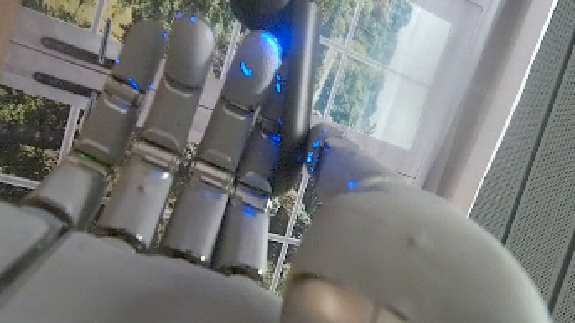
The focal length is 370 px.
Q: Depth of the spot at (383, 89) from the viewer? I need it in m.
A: 0.697 metres
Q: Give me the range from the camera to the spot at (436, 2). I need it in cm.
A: 71.1 centimetres
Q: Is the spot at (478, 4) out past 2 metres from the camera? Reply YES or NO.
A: NO
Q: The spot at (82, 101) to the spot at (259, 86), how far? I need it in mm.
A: 461 millimetres
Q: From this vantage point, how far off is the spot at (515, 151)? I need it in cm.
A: 144.4 centimetres
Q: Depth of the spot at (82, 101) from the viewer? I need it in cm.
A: 49.0 centimetres
